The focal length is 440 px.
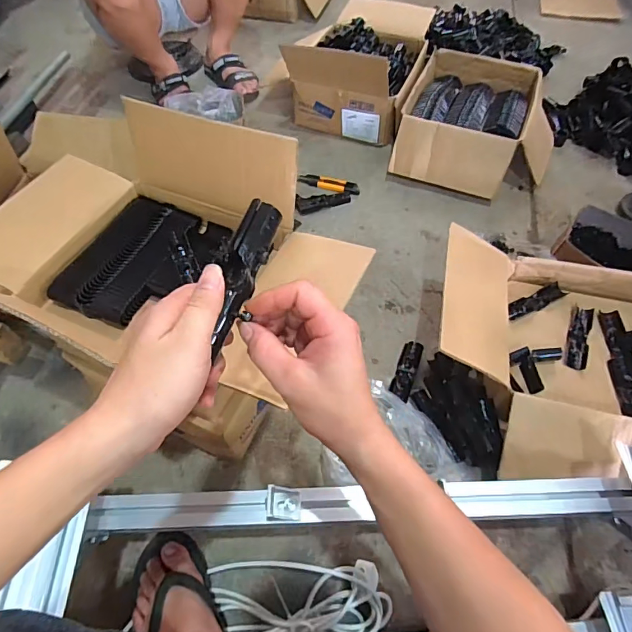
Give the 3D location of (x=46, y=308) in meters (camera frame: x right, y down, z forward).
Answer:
(-0.406, -0.012, 0.658)

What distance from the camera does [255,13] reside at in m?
1.57

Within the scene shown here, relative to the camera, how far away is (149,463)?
0.74 meters

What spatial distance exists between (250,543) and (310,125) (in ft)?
3.38

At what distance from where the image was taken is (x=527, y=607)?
307 mm

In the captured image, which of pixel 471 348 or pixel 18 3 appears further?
pixel 18 3

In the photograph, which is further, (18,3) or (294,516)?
(18,3)

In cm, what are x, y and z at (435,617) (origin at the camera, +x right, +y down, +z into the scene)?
(8.1, 20.4, 31.0)

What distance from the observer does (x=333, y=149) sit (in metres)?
1.15

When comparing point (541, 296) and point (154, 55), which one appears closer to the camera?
point (541, 296)

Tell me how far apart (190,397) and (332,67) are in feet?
3.44

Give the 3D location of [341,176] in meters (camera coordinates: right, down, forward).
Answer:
(0.063, -0.353, 1.103)

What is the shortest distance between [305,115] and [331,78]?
13.1 centimetres

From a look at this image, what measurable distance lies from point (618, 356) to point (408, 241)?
459mm

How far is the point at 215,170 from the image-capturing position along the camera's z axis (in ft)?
2.09

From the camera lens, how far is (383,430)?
31.8cm

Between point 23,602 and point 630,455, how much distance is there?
0.71m

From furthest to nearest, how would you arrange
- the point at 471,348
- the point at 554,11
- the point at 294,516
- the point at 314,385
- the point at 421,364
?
the point at 554,11 → the point at 421,364 → the point at 471,348 → the point at 294,516 → the point at 314,385

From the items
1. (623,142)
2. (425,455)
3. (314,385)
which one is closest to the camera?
(314,385)

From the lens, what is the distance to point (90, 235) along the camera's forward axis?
72.0cm

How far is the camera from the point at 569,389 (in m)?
0.75

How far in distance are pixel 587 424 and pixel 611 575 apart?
0.730 feet

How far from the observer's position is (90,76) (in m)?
1.43
